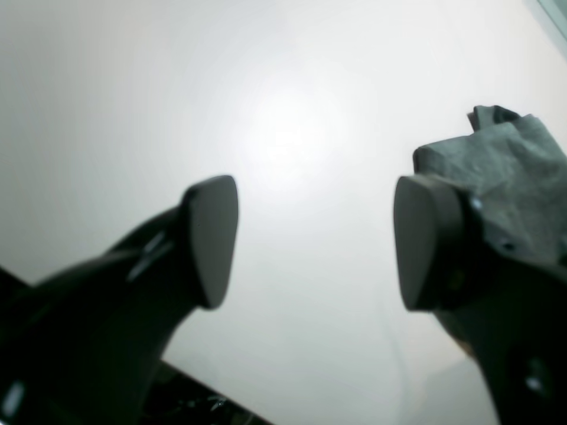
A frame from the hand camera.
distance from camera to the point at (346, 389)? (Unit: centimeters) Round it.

20

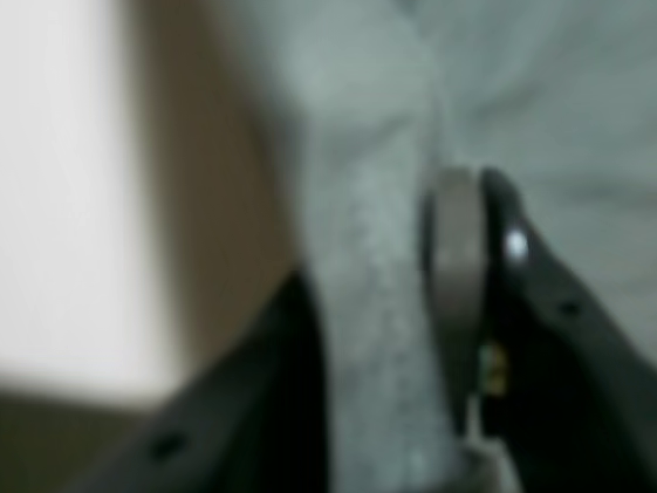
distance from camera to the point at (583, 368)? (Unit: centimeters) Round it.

7

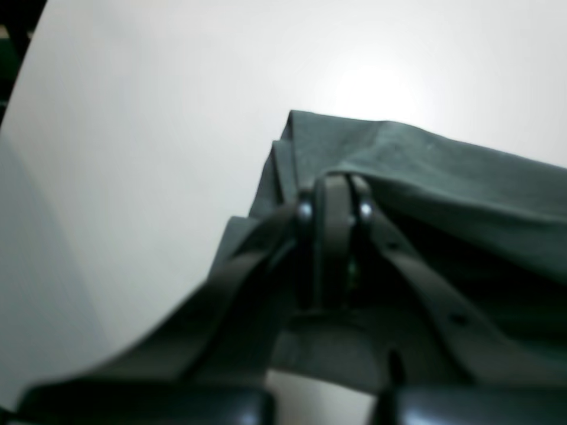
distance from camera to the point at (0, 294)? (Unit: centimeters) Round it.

26

